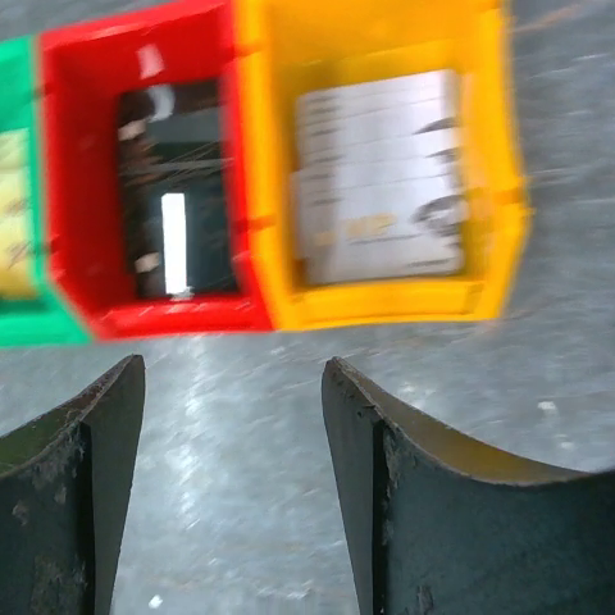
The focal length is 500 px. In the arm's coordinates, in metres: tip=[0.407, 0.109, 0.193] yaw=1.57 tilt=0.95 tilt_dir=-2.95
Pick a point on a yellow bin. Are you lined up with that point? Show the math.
Yellow bin: pixel (299, 45)
Where the gripper would land, going straight down: (305, 346)
Offset right in the image ≈ 0.004 m
Offset up in the image ≈ 0.179 m
Image right, in the arm's axes = (cos(yaw), sin(yaw)) = (cos(1.57), sin(1.57)) = (0.001, 1.000)
Image up, in the arm's axes = (-sin(yaw), cos(yaw)) = (-1.000, 0.001)
Move = offset right * image right + offset up * image up = 0.004 * (0.001, 1.000) + 0.179 * (-1.000, 0.001) = (-0.179, 0.004) m
Target = tip + move = (0.407, 0.109) + (-0.179, 0.004) = (0.228, 0.113) m
Distance to move = sqrt((-0.179)^2 + 0.004^2) = 0.179 m
Lined up (within 0.02 m)? 0.179 >= 0.02, so no
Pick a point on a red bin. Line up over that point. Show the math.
Red bin: pixel (94, 60)
Where the gripper would land, going straight down: (305, 346)
Offset right in the image ≈ -0.113 m
Offset up in the image ≈ 0.170 m
Image right, in the arm's axes = (cos(yaw), sin(yaw)) = (cos(1.57), sin(1.57)) = (0.001, 1.000)
Image up, in the arm's axes = (-sin(yaw), cos(yaw)) = (-1.000, 0.001)
Move = offset right * image right + offset up * image up = -0.113 * (0.001, 1.000) + 0.170 * (-1.000, 0.001) = (-0.170, -0.113) m
Target = tip + move = (0.407, 0.109) + (-0.170, -0.113) = (0.237, -0.004) m
Distance to move = sqrt((-0.170)^2 + (-0.113)^2) = 0.204 m
Lined up before moving (within 0.02 m)? 0.204 >= 0.02, so no
